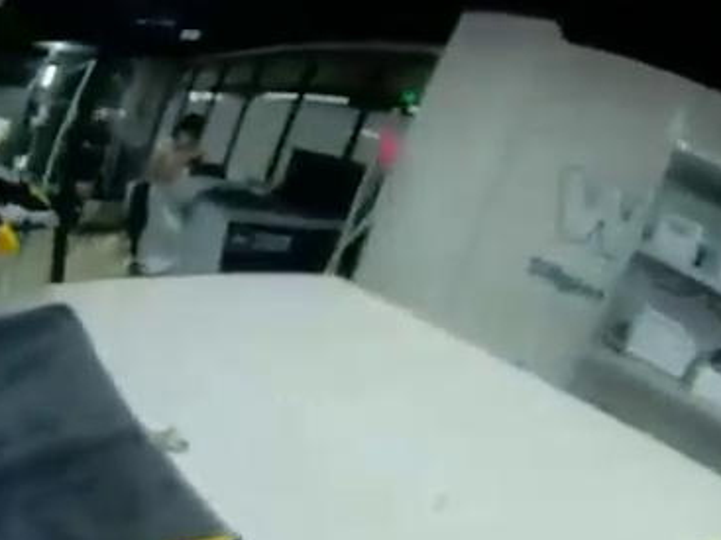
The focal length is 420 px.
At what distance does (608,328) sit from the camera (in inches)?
75.22

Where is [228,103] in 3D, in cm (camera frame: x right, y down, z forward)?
(-180.8, -225.0, 504.3)

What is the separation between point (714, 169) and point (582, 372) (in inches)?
56.67

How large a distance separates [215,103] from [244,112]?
2.417ft

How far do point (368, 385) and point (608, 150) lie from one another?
2.357 m

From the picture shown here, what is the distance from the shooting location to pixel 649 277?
198.0 cm

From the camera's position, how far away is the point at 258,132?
15.462 feet

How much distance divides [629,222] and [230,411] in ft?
7.980

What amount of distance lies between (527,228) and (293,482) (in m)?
2.379

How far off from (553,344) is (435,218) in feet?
3.660

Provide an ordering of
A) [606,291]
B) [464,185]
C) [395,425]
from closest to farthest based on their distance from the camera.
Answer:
[395,425], [606,291], [464,185]

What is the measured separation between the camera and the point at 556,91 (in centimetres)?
233.7

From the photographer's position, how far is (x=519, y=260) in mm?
2438

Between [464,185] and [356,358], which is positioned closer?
[356,358]

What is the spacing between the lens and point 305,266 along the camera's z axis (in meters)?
2.859

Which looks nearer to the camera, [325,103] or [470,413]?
[470,413]

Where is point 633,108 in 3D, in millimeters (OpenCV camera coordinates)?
(1606, -1130, 2093)

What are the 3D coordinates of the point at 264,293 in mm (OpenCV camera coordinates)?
(-208, 44, 885)

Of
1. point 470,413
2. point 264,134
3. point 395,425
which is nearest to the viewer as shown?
point 395,425

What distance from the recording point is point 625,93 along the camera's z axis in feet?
6.933

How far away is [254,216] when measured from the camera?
2398mm

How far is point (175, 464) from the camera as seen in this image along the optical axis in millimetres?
330

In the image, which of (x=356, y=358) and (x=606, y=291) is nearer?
(x=356, y=358)
